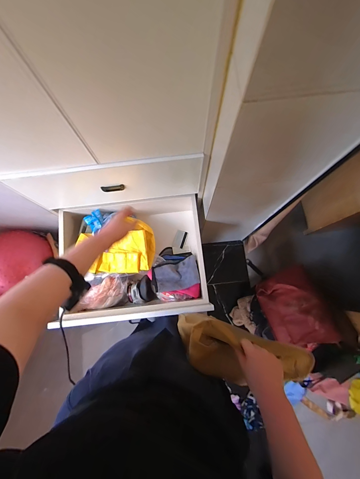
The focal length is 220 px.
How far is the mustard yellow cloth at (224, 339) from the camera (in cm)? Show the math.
Edge pixels: (177, 326), (311, 372)
Actual span ≈ 31.8 cm
Span in the image = √((311 − 177)² + (372 − 326)²) = 142 px
Distance from the camera = focal length × actual span / span in the image = 220 × 31.8 / 142 = 49.3 cm
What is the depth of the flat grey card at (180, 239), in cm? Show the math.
Edge pixels: (182, 230), (177, 247)
Actual span ≈ 8.9 cm
Span in the image = √((182 − 177)² + (247 − 230)²) = 18 px
Distance from the camera = focal length × actual span / span in the image = 220 × 8.9 / 18 = 108.8 cm
